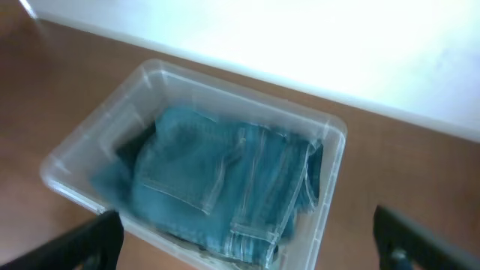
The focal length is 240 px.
Question: Is 400 mm more than the distance from the fingertips to the grey-blue cloth at x=219, y=179? Reply YES or NO.
Answer: YES

